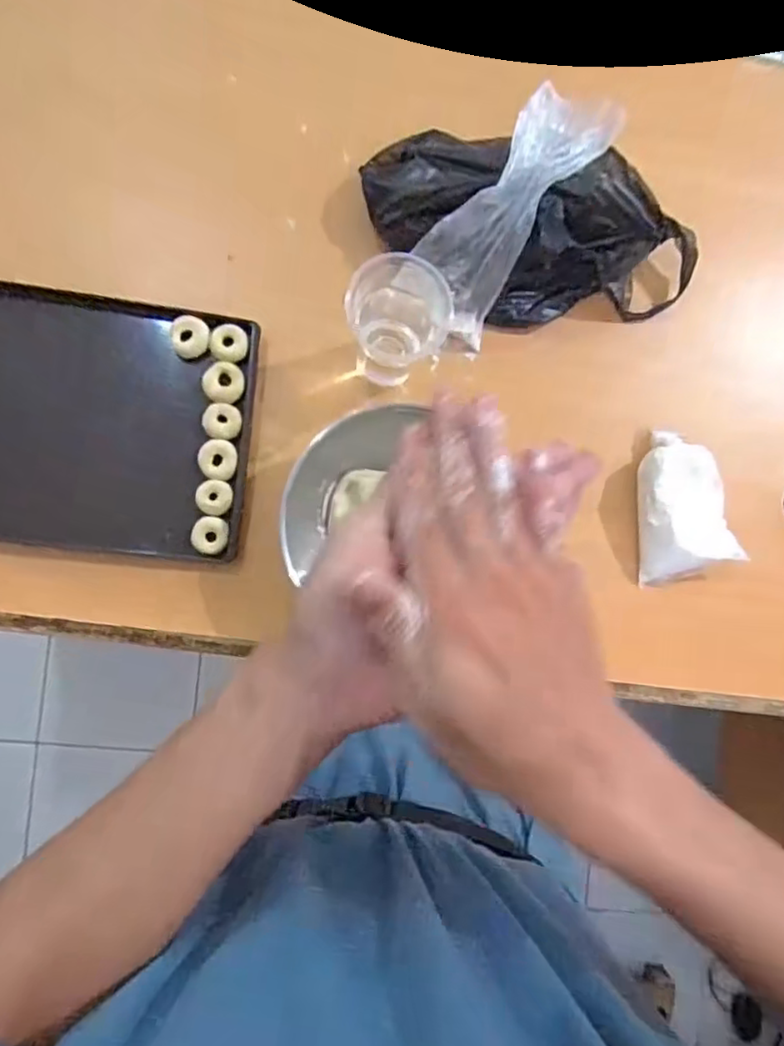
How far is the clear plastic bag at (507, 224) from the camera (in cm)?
59.2
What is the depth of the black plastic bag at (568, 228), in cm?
62.5
